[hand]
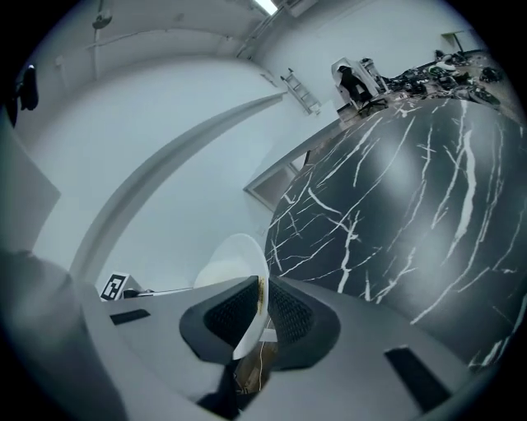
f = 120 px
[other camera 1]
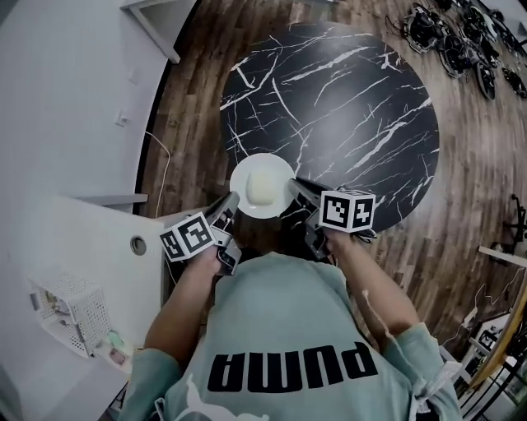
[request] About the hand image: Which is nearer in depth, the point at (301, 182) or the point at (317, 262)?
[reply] The point at (317, 262).
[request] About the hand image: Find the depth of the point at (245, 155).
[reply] 4.5ft.
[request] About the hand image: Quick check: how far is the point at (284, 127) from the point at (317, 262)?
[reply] 8.7ft.
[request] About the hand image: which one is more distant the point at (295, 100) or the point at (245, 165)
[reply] The point at (295, 100).
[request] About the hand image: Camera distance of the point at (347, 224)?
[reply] 0.7ft.
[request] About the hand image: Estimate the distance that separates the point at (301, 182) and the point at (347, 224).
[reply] 0.9ft.
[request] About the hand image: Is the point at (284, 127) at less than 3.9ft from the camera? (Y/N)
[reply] N.
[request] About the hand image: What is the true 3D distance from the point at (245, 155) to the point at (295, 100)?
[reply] 11.6ft.
